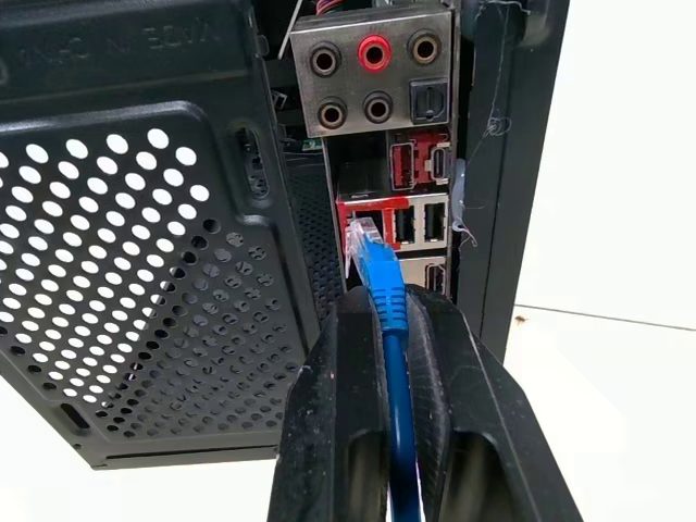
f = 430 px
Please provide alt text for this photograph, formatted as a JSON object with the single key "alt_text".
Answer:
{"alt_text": "A black gripper holds a blue cable with a clear plug near the rear ports of a black computer case."}
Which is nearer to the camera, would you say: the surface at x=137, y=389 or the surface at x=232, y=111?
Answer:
The surface at x=232, y=111
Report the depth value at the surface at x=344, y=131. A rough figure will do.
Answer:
0.11 m
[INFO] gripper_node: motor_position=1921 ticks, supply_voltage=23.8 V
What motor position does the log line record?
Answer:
1921 ticks
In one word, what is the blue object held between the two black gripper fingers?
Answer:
Cable
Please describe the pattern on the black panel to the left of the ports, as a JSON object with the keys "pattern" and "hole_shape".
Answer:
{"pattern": "perforated with rows of holes", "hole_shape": "round"}
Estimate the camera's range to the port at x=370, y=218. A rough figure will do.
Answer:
0.12 m
